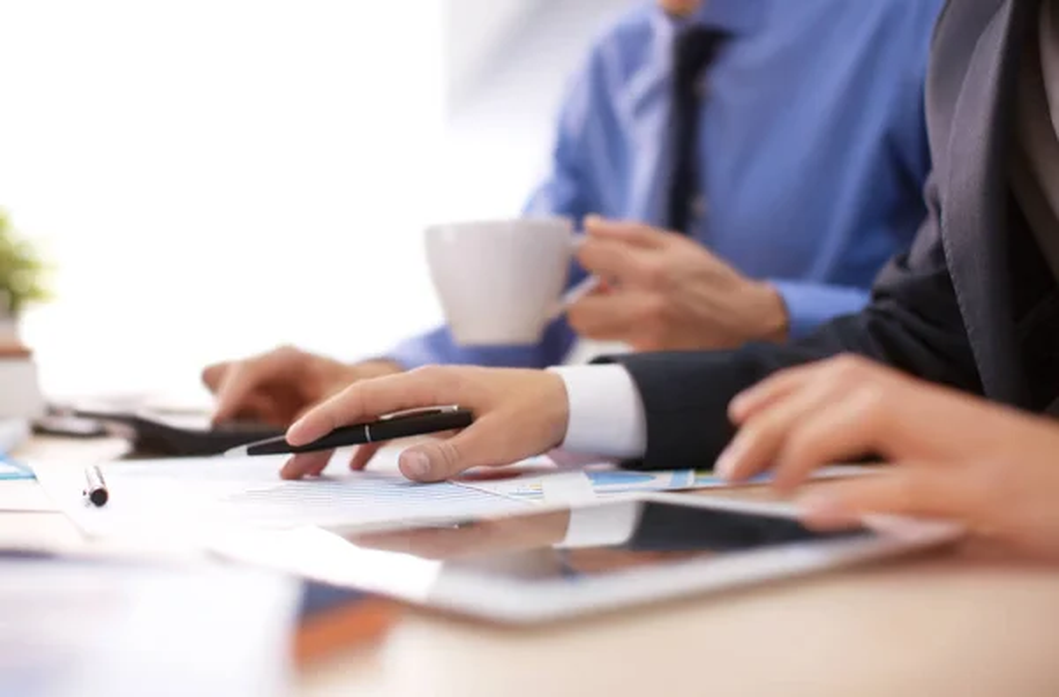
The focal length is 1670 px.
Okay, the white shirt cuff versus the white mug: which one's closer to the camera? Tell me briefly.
The white shirt cuff, by the look of it.

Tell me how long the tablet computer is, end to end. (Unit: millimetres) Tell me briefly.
253 mm.

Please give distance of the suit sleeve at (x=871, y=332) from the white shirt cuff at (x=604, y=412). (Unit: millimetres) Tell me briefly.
Around 191 mm, point to point.

